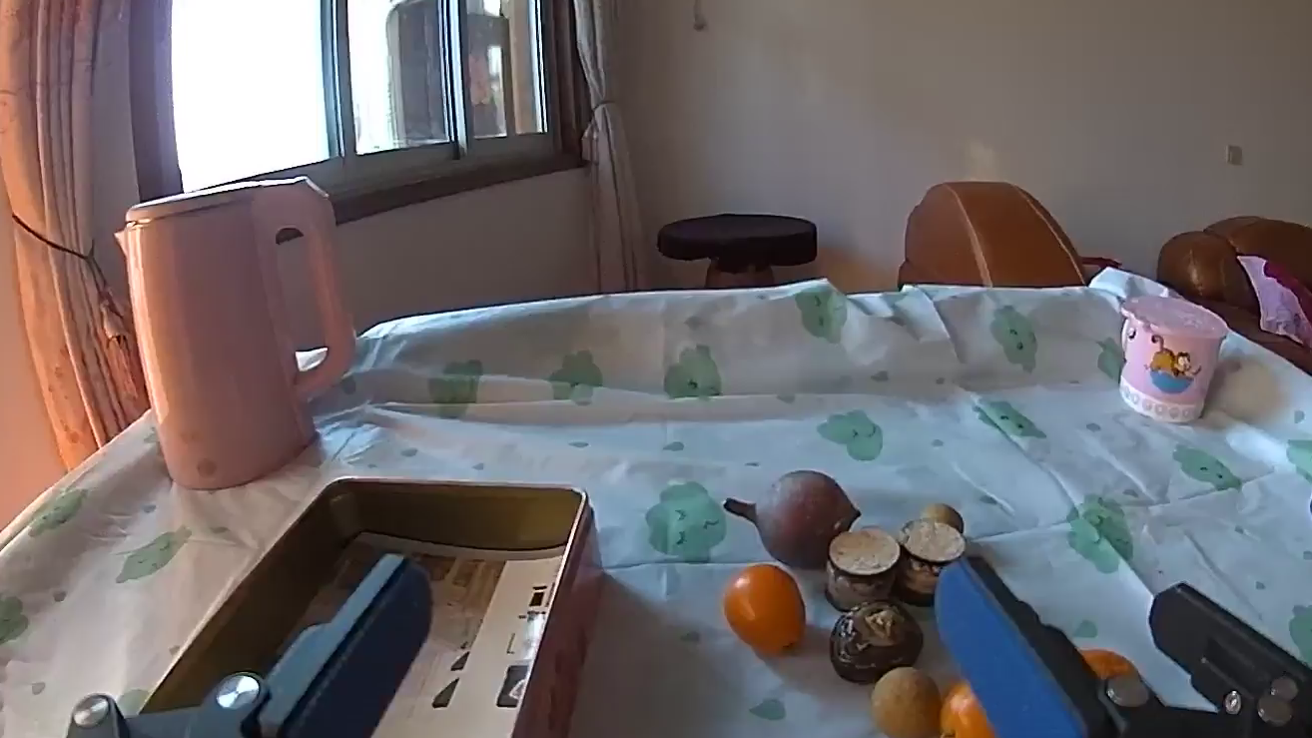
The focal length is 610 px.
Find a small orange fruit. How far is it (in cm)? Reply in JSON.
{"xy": [762, 603], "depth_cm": 23.5}
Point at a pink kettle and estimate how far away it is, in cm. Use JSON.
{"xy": [230, 391], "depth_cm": 35.7}
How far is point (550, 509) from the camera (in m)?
0.286
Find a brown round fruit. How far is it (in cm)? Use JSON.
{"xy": [907, 702], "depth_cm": 18.6}
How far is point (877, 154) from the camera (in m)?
2.308
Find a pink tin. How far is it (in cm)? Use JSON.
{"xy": [1167, 338], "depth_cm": 36.8}
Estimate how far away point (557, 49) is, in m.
2.104
